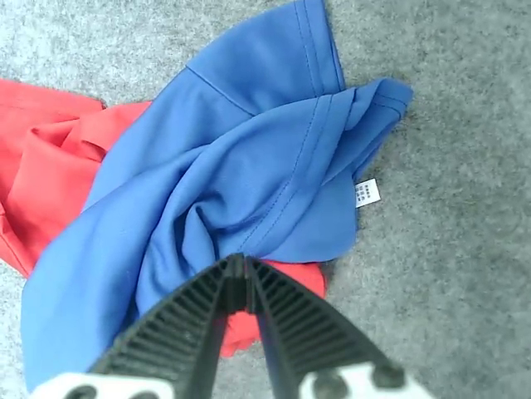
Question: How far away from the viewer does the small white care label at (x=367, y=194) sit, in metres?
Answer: 0.230 metres

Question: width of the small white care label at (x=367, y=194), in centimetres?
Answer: 1.4 centimetres

